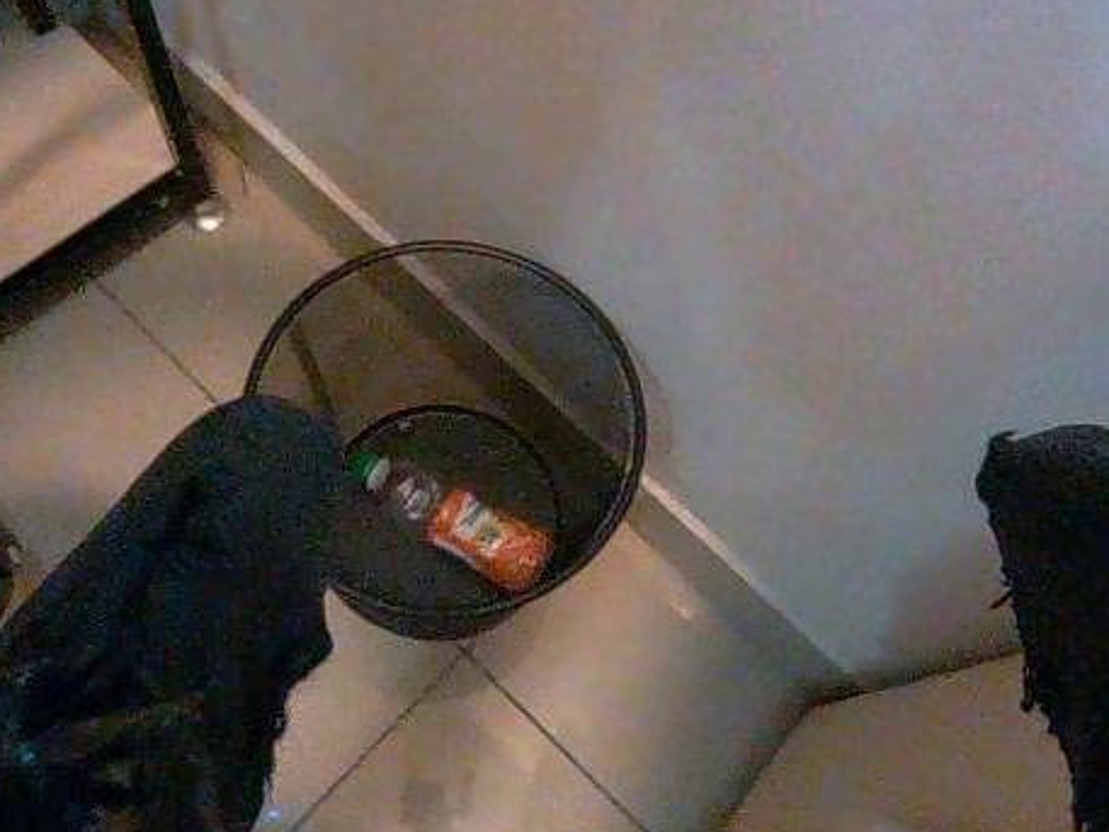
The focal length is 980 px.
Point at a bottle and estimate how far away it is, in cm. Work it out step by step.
Position in the image: (481, 534)
Endpoints: (432, 545), (462, 489)
Size in pixels = sqrt((462 - 432)**2 + (545 - 489)**2) = 64 px
Actual size ~ 5.1 cm
Distance = focal length * actual size / size in pixels = 980 * 5.1 / 64 = 78.1 cm
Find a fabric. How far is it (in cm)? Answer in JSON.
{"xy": [66, 811], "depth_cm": 5.9}
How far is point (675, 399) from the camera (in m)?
0.70
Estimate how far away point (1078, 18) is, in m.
0.32
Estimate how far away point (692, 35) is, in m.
0.45
